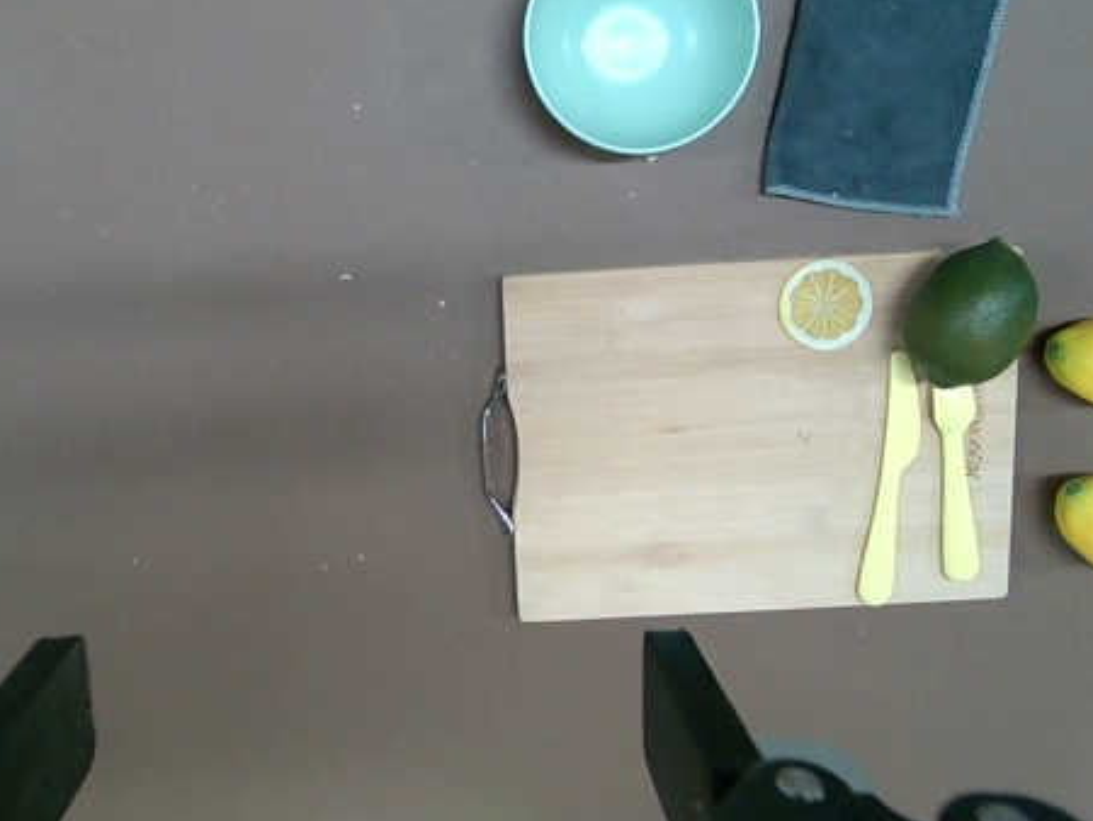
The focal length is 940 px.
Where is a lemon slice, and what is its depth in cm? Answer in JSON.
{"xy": [827, 299], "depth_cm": 59.5}
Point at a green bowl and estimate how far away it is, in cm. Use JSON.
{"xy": [644, 10], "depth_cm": 57.1}
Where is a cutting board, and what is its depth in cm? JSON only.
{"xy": [698, 453], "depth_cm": 61.6}
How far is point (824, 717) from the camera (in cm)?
65.2
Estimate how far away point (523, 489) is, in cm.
62.5
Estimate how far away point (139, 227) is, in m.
0.61
